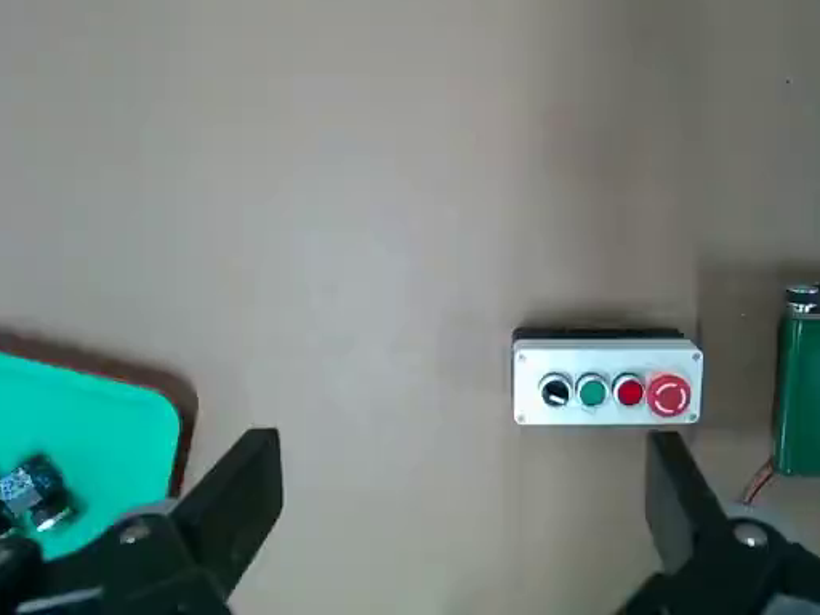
**Question:** What's the approach distance from the fingertips to the red button at <667, 391>, in metres? No need to be exact.
**Answer:** ~0.38 m

**Question:** Are the gripper fingertips closer than 0.8 m to the white control box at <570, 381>? Return a boolean.
**Answer:** true

**Question:** Checking alignment with the red button at <667, 391>: does the arm go left or right?
**Answer:** right

